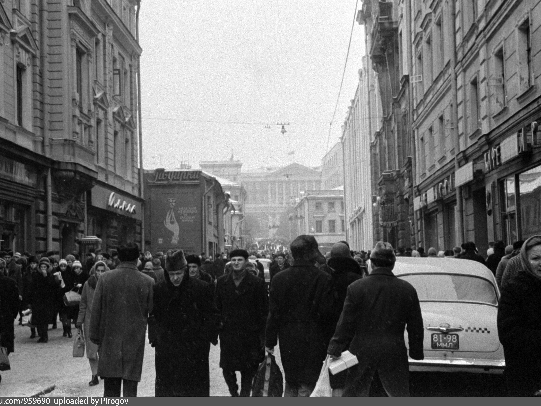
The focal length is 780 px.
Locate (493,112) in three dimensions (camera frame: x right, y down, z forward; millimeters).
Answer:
(5895, -2391, 20721)

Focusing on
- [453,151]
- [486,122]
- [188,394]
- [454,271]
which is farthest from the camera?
[453,151]

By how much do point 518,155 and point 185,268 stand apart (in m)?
12.2

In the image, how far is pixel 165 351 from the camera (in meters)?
7.50

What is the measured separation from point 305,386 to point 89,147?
24.1 metres

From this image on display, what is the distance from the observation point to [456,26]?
2518 cm

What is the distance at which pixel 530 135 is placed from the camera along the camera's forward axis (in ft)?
55.9

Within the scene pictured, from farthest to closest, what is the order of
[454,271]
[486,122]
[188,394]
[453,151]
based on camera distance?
[453,151] → [486,122] → [454,271] → [188,394]

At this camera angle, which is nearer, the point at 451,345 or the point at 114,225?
the point at 451,345

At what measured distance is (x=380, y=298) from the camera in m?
6.26

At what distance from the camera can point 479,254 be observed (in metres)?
17.8

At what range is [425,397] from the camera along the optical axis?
5.88m

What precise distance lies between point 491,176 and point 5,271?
42.2 feet

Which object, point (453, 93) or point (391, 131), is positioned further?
point (391, 131)

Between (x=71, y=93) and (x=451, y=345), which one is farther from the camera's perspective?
(x=71, y=93)

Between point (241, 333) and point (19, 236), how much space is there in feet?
56.2

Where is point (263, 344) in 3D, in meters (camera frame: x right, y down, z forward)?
(-0.08, 1.48, 8.18)

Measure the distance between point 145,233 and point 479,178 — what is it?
26786mm

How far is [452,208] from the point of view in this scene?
28119mm

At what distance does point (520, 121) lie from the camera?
18.1m

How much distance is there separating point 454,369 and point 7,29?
1826 cm

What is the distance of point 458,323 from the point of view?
8.67 m

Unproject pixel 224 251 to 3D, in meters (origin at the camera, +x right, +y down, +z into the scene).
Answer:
(-4.10, 4.34, 69.96)
